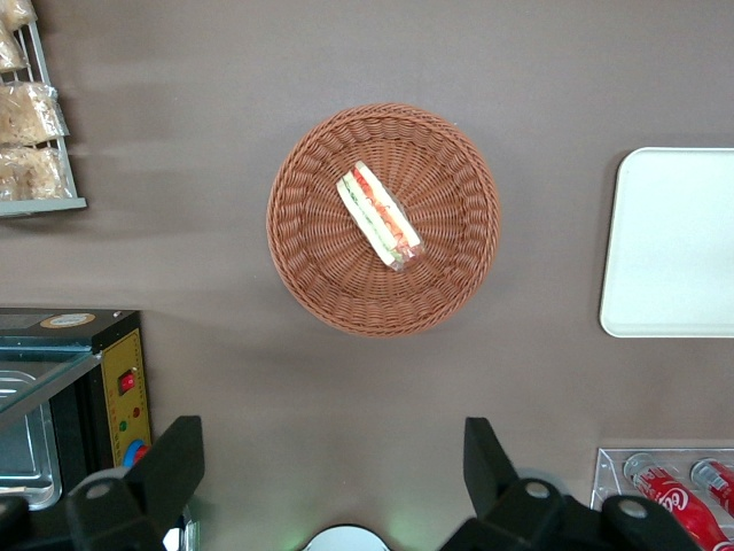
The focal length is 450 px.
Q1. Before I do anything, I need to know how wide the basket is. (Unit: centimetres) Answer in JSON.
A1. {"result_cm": 29.2}

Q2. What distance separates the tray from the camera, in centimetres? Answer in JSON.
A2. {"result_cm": 61.7}

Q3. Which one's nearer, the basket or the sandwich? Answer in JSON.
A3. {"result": "sandwich"}

